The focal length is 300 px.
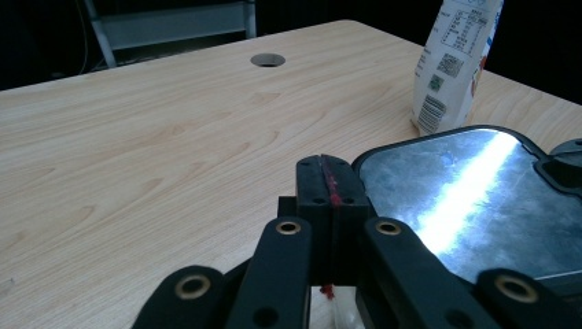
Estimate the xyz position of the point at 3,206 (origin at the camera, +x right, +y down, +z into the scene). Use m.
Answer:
(-0.210, 0.030, 0.216)

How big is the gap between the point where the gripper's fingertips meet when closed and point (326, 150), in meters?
0.169

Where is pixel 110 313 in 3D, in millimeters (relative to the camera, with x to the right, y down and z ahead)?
(-101, 83, 165)

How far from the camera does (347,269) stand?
0.270 ft

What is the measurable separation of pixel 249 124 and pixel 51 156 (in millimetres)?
176

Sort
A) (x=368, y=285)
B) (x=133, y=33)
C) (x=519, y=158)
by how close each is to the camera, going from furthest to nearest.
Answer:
(x=133, y=33)
(x=519, y=158)
(x=368, y=285)

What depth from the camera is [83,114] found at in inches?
12.02

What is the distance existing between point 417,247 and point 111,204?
22.6 centimetres

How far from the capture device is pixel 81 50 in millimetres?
1408

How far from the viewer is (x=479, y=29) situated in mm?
226

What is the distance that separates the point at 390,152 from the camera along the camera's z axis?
0.120m

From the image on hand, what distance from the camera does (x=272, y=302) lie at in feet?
0.166

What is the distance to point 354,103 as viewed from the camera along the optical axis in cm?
34.5

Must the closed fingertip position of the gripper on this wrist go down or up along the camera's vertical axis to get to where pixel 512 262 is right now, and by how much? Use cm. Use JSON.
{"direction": "down", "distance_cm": 1.9}

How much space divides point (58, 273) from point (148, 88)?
233 millimetres

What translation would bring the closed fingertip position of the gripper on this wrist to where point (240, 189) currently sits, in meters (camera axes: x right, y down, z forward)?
(-0.050, 0.012, 0.125)

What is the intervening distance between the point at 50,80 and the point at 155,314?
152.8 cm

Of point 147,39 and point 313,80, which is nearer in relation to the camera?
point 313,80

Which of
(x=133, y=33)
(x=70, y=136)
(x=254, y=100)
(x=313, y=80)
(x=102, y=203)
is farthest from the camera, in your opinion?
(x=133, y=33)

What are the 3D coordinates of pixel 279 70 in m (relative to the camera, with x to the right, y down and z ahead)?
(-0.016, -0.127, 0.401)

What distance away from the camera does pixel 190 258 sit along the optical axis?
7.57 inches

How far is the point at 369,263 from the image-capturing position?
0.217ft

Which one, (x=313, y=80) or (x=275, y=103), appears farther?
(x=313, y=80)

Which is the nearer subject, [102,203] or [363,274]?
[363,274]

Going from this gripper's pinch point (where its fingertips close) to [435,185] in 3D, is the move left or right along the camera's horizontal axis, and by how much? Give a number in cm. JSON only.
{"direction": "right", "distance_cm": 3.9}

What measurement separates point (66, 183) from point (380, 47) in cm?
45.6

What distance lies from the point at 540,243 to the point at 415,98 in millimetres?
233
